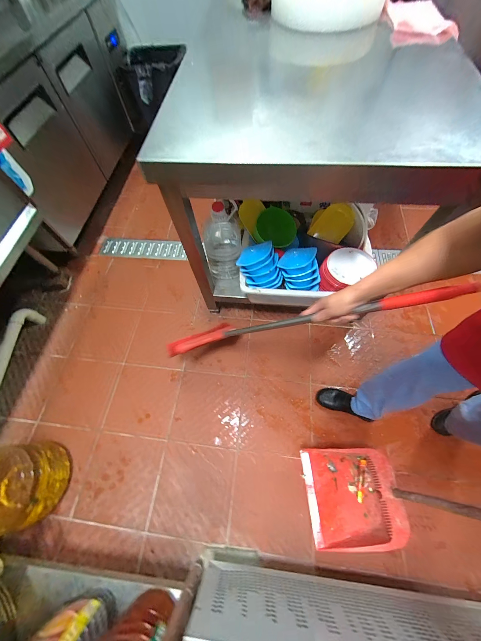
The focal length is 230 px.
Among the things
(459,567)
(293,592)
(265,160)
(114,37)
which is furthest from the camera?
(265,160)

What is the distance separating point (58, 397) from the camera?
0.949 metres

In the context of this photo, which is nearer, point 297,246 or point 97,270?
point 297,246

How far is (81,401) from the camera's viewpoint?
0.950 metres

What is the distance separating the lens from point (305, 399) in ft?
3.128

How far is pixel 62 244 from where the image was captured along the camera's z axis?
999 mm

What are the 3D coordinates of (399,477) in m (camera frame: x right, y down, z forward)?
(0.567, 0.560, 0.802)

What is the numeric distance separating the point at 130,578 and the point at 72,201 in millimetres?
1750

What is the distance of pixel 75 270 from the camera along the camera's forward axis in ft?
3.742

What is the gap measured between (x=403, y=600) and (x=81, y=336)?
4.627 feet

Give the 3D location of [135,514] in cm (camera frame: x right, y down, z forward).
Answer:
(-36.6, 67.5, 78.1)

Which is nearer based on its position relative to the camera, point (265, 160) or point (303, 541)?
point (303, 541)

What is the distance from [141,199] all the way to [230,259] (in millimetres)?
760

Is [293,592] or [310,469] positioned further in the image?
[310,469]

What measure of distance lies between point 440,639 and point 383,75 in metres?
1.725

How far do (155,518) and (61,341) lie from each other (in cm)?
82.6

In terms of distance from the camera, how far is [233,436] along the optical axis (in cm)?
90.3

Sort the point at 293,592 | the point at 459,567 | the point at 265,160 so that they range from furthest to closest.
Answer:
1. the point at 265,160
2. the point at 459,567
3. the point at 293,592

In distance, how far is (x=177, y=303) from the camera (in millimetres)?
1180

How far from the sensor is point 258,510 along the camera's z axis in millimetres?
790

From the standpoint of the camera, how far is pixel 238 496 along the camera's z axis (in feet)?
2.656

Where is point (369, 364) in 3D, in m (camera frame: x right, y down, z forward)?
(0.573, 0.197, 0.998)

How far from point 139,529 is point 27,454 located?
1.474 feet
